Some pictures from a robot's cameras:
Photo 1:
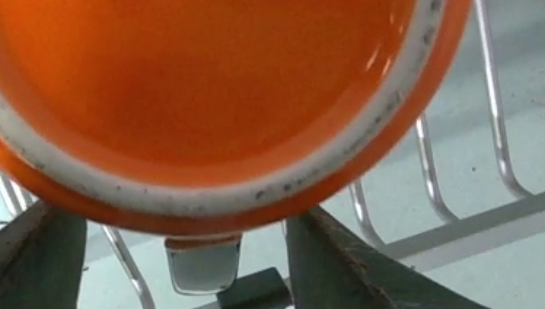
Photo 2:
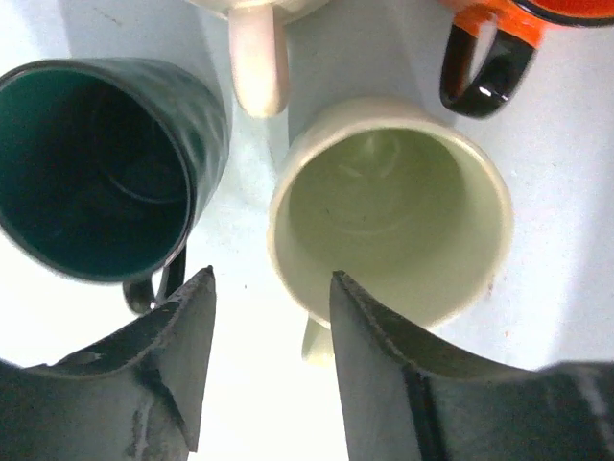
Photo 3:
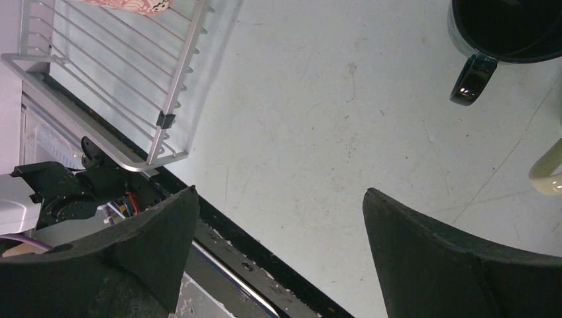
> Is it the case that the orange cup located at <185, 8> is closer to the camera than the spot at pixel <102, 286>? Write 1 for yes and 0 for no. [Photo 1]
1
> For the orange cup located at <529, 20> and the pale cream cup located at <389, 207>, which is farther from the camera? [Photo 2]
the pale cream cup
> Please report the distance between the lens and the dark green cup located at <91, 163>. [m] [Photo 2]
~0.217 meters
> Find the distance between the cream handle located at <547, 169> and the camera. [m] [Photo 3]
~0.203 meters
